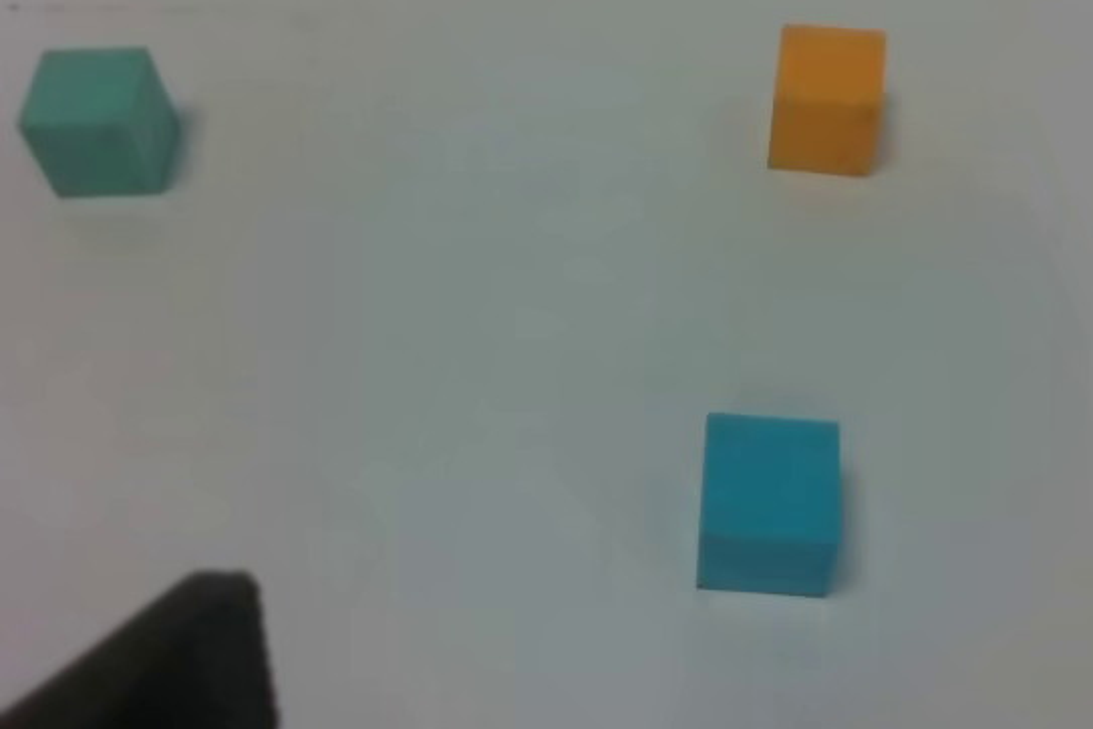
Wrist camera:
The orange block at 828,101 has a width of 4.1 centimetres.
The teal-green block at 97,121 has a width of 6.3 centimetres.
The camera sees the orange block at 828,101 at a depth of 46.2 centimetres.
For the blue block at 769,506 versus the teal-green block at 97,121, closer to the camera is the blue block.
